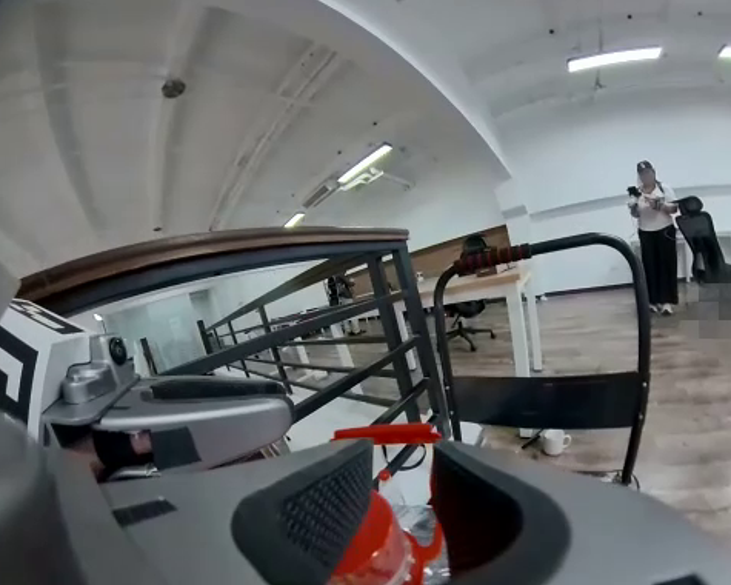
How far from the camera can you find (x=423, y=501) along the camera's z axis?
57.0cm

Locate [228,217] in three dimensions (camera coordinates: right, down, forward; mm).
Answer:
(-3322, -1859, 5327)

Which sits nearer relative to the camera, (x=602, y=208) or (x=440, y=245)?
(x=602, y=208)

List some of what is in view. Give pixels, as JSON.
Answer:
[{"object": "red cap", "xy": [367, 558]}]

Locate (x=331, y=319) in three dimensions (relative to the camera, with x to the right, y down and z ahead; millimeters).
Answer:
(-90, 70, 613)

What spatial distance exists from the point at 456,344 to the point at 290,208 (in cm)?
529.8

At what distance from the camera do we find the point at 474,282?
88.6 centimetres

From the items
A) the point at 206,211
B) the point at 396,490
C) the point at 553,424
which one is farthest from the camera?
the point at 206,211

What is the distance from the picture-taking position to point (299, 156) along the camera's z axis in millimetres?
3951

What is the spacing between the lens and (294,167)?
4234 mm

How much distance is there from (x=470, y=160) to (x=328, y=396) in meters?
4.75

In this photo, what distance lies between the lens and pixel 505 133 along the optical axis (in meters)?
3.25

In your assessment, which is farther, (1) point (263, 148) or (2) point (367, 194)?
(2) point (367, 194)

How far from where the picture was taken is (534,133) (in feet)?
9.61

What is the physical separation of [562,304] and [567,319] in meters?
0.87

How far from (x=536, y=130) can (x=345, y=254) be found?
4.42m

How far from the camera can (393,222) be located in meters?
5.32

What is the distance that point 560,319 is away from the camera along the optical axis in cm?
214.5
